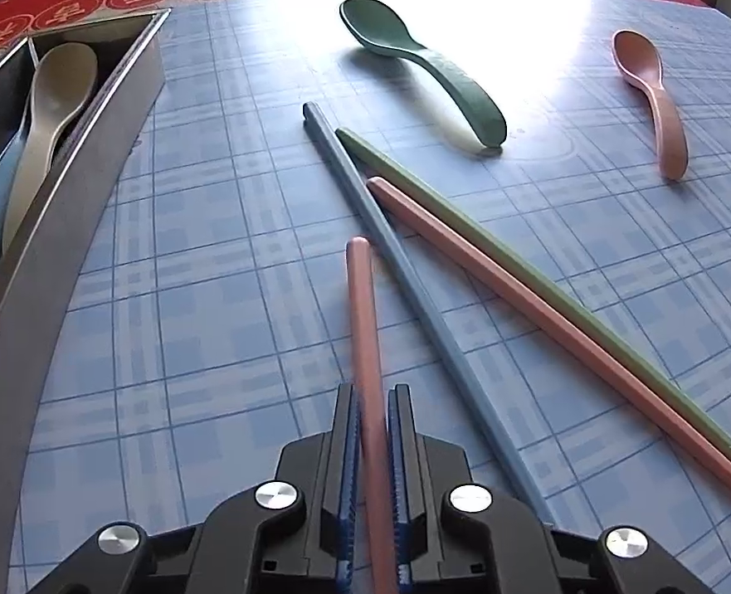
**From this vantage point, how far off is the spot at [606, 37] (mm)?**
326 millimetres

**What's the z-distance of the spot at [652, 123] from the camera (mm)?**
248 millimetres

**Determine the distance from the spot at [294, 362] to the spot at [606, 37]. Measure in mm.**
349 millimetres

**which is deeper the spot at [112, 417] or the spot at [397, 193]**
The spot at [397, 193]

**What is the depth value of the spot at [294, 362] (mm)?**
148 millimetres

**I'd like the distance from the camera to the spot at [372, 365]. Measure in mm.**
136 millimetres

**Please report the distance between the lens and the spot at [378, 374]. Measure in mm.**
135 millimetres

